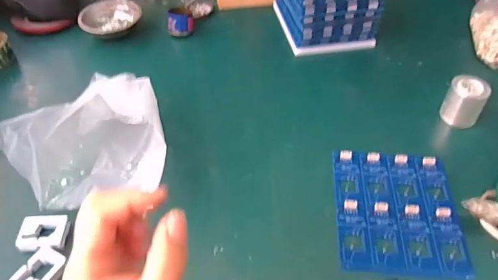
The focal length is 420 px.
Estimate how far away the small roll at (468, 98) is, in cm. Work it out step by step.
Endpoints: (476, 76), (453, 127)
True size ≈ 9.4 cm
Size in pixels = √((476 - 453)² + (127 - 76)²) = 56 px
Depth = focal length × true size / size in pixels = 420 × 9.4 / 56 = 70.5 cm
